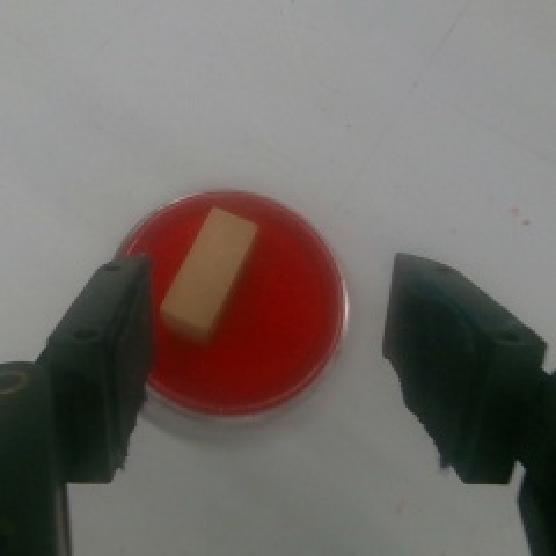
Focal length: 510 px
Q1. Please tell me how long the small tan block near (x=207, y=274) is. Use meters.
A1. Roughly 0.038m at its longest.

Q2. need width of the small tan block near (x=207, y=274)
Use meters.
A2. 0.015m, roughly.

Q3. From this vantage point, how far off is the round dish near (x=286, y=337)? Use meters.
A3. It's about 0.161m away.

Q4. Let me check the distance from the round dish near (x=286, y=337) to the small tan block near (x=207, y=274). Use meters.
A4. Looks like 0.038m.

